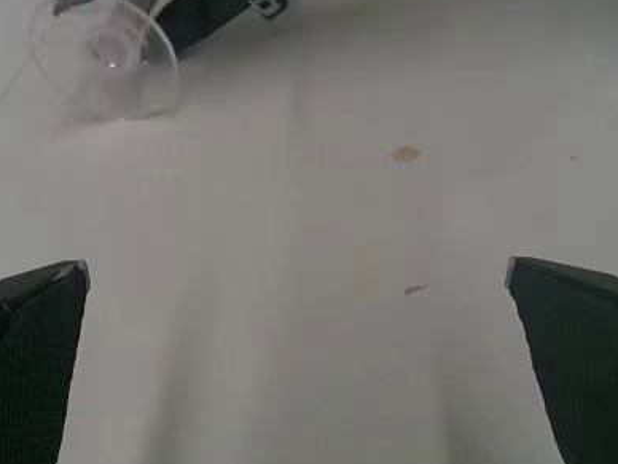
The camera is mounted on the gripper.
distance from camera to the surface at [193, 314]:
221 millimeters
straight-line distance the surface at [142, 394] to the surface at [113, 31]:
159 millimeters
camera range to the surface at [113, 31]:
269 millimeters
